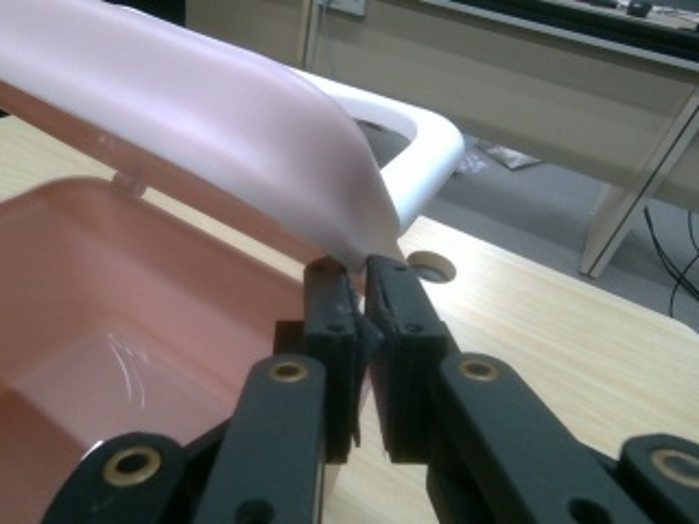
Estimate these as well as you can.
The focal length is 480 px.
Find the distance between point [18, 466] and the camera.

It's about 0.254 m away.

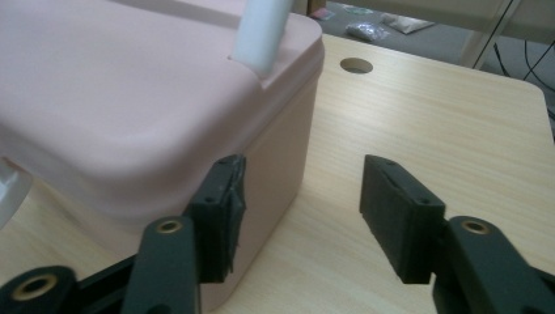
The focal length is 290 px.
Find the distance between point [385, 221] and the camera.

It's about 0.084 m away.

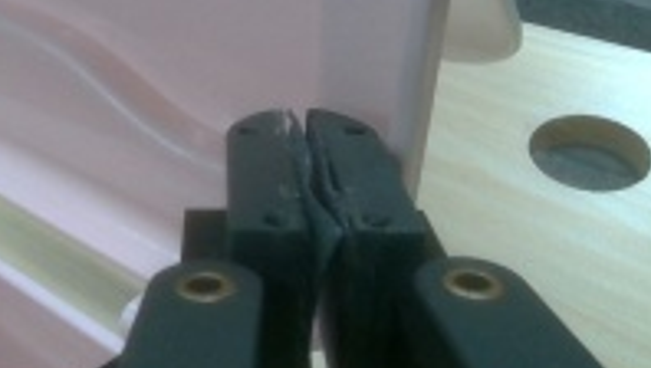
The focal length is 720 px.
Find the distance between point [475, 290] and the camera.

It's about 0.075 m away.

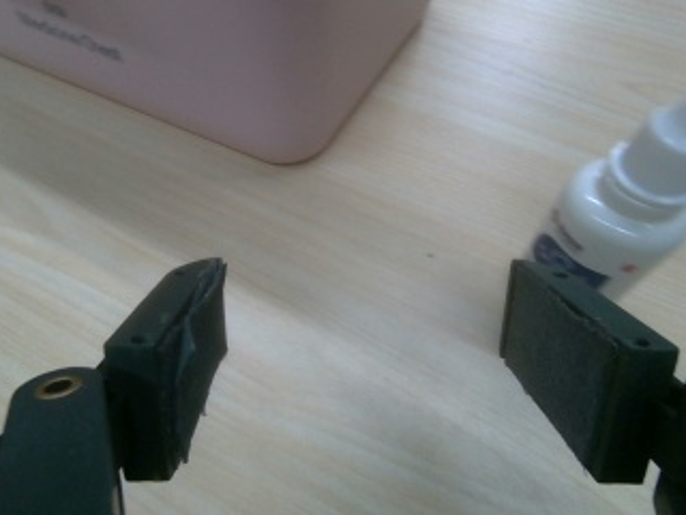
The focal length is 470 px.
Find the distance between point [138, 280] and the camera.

It's about 0.167 m away.

